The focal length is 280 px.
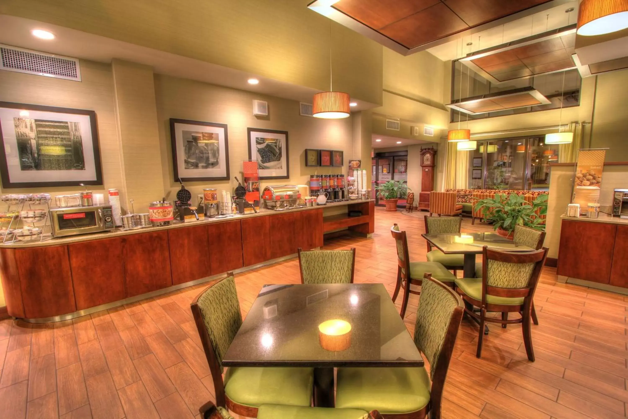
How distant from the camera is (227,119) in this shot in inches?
180

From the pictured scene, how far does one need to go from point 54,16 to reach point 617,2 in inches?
184

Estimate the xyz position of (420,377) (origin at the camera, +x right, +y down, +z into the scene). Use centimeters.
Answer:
(54, 84, 143)

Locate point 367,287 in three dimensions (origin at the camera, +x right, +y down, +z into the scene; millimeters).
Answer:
(363, 535, 1946)

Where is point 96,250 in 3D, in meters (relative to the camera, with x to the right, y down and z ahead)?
(-2.38, 0.44, 3.10)

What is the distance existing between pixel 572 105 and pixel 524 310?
920 cm

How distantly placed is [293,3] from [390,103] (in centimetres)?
444

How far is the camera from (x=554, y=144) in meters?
8.82

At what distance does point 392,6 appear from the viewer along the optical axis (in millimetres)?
2812

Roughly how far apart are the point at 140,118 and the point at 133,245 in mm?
1585

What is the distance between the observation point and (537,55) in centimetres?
541

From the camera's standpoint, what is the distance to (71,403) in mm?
1945

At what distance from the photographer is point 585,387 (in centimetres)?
200

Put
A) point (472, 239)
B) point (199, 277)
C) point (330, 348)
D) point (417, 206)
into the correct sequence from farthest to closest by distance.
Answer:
point (417, 206) → point (199, 277) → point (472, 239) → point (330, 348)

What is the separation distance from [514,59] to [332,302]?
6.35 metres

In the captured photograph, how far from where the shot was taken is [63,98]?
326 centimetres

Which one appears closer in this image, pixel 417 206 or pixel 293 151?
pixel 293 151

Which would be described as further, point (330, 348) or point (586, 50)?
point (586, 50)

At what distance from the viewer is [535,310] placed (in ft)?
10.3

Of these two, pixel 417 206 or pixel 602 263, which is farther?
pixel 417 206

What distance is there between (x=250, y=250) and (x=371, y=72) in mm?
4235

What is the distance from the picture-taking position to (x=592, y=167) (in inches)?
150

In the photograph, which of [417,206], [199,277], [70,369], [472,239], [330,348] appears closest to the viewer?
[330,348]
